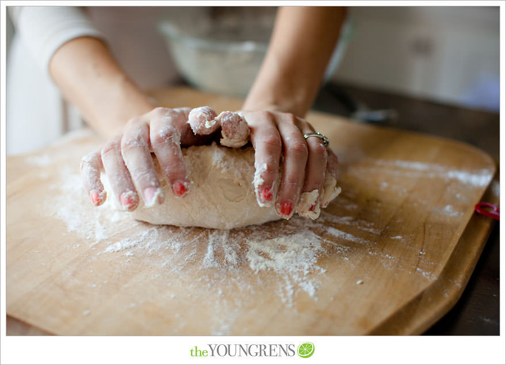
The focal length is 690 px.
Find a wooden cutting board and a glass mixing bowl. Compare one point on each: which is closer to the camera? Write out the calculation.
Wooden cutting board: pixel (255, 267), depth ≈ 60.8 cm
Glass mixing bowl: pixel (224, 46), depth ≈ 89.0 cm
Compare the depths: 60.8 < 89.0
Answer: wooden cutting board
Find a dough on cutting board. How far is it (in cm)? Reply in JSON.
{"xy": [211, 192], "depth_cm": 65.2}
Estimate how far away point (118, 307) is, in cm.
56.7
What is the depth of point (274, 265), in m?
0.610
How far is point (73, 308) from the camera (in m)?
0.565
